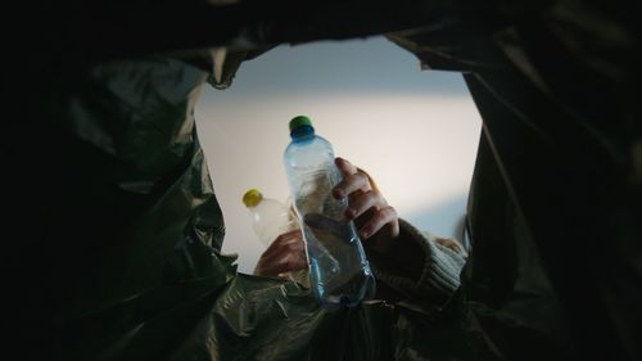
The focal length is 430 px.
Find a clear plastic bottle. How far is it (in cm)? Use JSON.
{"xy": [325, 220], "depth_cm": 47.5}
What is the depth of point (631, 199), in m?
0.20
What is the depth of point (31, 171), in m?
0.24
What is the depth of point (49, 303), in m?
0.26
